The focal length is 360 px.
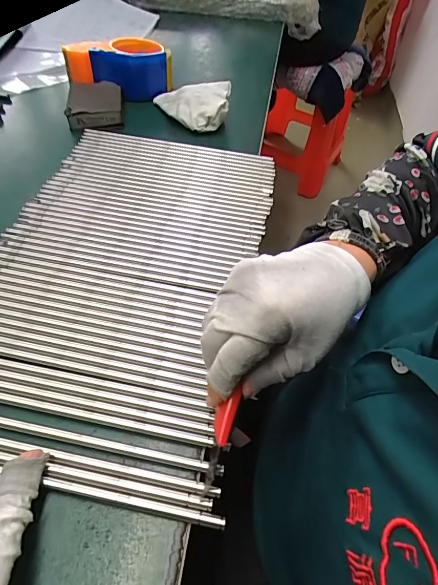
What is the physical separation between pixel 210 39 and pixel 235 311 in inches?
26.30

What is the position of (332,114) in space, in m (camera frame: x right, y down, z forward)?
(0.405, -0.632, 1.293)

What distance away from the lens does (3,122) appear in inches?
19.07

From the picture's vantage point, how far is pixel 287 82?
4.257 feet

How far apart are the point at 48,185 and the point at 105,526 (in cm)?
33.3

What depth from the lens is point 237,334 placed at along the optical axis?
0.712ft

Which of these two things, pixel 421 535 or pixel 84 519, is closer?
pixel 421 535

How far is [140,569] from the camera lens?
0.691 feet

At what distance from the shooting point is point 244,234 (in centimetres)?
37.0

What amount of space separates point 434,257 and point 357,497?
0.151 m

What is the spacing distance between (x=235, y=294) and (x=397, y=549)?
0.483 ft

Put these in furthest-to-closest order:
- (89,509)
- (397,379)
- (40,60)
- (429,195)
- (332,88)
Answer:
1. (332,88)
2. (40,60)
3. (429,195)
4. (89,509)
5. (397,379)

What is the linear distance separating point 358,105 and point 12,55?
1.872 m

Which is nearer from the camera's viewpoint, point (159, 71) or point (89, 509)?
point (89, 509)

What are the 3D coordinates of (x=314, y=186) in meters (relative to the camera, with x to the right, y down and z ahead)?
(0.404, -0.449, 1.539)

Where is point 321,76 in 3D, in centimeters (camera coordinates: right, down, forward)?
(34.7, -73.3, 123.6)

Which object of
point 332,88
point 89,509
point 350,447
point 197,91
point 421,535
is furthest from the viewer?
point 332,88

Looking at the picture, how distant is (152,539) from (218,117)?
0.458 metres

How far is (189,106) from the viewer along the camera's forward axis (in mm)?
470

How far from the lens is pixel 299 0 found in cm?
73.4

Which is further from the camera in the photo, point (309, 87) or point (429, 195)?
point (309, 87)

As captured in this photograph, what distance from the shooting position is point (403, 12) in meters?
1.772

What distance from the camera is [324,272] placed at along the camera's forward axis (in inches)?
9.11
